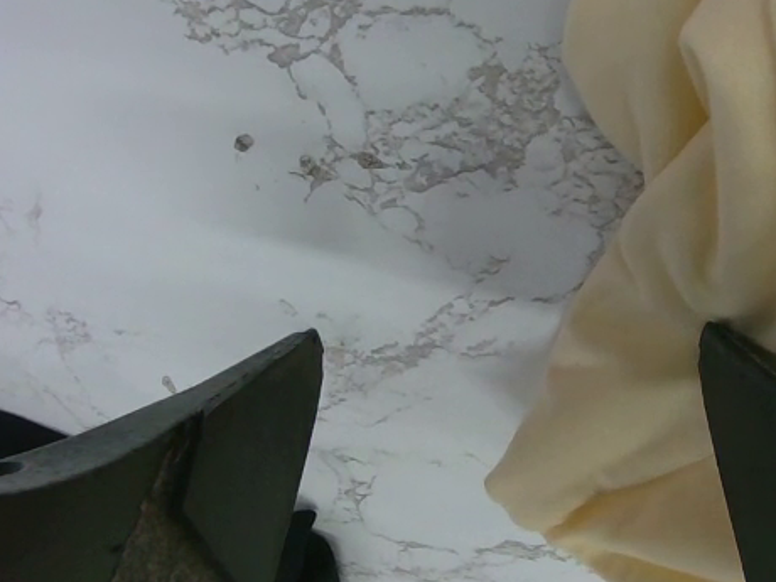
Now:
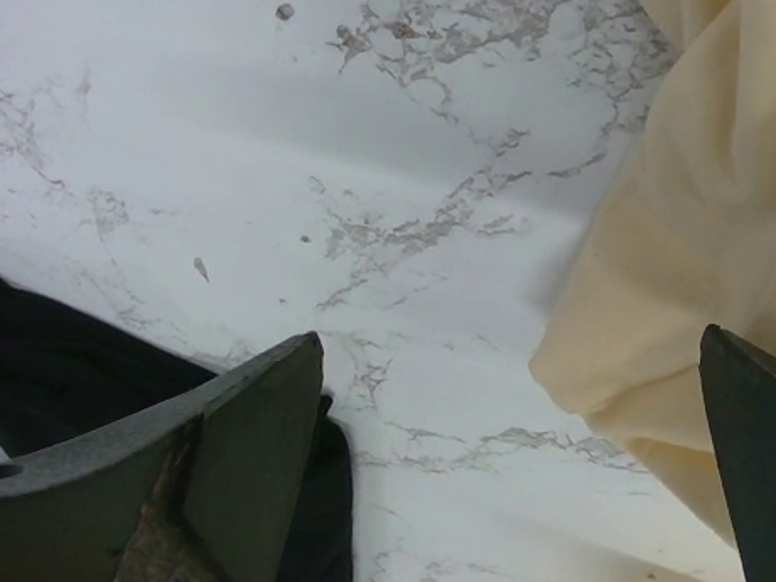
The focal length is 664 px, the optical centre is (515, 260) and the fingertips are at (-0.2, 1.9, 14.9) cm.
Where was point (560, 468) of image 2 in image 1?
[560, 578]
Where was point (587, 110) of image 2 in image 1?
[571, 239]
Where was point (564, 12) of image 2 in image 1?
[540, 144]
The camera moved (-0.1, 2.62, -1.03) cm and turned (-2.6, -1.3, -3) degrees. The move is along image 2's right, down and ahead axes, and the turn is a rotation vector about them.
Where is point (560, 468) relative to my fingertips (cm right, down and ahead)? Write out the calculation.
Match in image 1: (560, 578)
Lens distortion: small
Corrected for the turn = (560, 578) rotated by (2.6, 1.3, 3) degrees = (558, 544)
Disparity in y = 544 - 468 = 76 px
Pixels from centre = 544 - 260 = 284 px
Depth = (focal length * move down - pixels from centre * move ahead) / disparity = (664 * 2.62 - 284 * (-1.03)) / 76 = (1739.68 - (-292.52)) / 76 = 2032.2 / 76 = 26.7 cm
Right of the camera = (x - centre x) * depth / focal length = (560 - 515) * 26.7 / 664 = 1.8 cm
Down from the camera = (y - centre y) * depth / focal length = (468 - 260) * 26.7 / 664 = 8.4 cm
Offset = (right, down, depth) - fingertips = (1.8, 8.4, 26.7) - (-0.2, 1.9, 14.9) = (2.0, 6.5, 11.8) cm
Between the fingers? no
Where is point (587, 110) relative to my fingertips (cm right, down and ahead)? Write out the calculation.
Match in image 1: (571, 239)
Lens distortion: small
Corrected for the turn = (571, 239) rotated by (2.6, 1.3, 3) degrees = (588, 212)
Disparity in y = 212 - 110 = 102 px
Pixels from centre = 212 - 260 = -48 px
Depth = (focal length * move down - pixels from centre * move ahead) / disparity = (664 * 2.62 - (-48) * (-1.03)) / 102 = (1739.68 - 49.44) / 102 = 1690.24 / 102 = 16.6 cm
Right of the camera = (x - centre x) * depth / focal length = (587 - 515) * 16.6 / 664 = 1.8 cm
Down from the camera = (y - centre y) * depth / focal length = (110 - 260) * 16.6 / 664 = -3.8 cm
Offset = (right, down, depth) - fingertips = (1.8, -3.8, 16.6) - (-0.2, 1.9, 14.9) = (2.0, -5.7, 1.7) cm
Between the fingers? no
